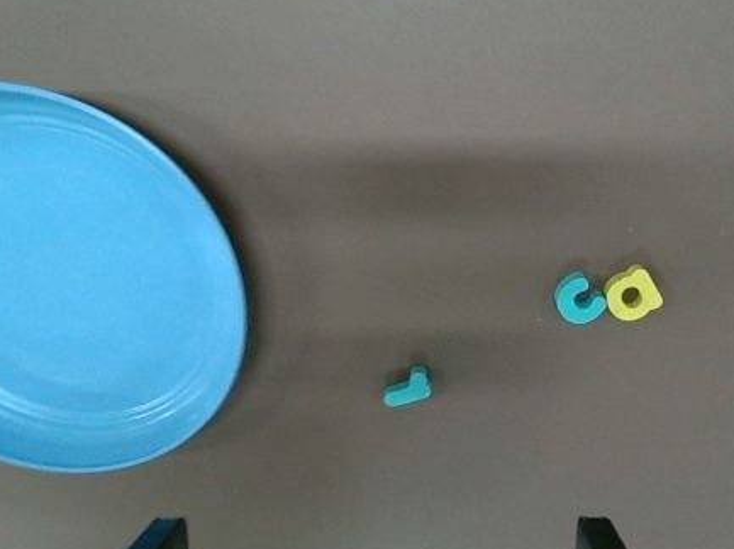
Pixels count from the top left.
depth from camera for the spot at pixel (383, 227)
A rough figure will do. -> 32 centimetres.
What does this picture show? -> A blue plate, partly out of view on the left, sits on a grey-brown surface with two teal pieces and a yellow piece shaped like letters, and dark gripper tips show at the bottom edge.
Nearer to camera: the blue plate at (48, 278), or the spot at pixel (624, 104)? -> The spot at pixel (624, 104).
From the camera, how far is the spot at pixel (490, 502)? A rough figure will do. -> 37 centimetres.
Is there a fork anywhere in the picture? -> No, there is no fork in view.
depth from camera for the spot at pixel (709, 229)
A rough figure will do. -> 31 centimetres.
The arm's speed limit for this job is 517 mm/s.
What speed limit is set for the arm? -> 517 mm/s
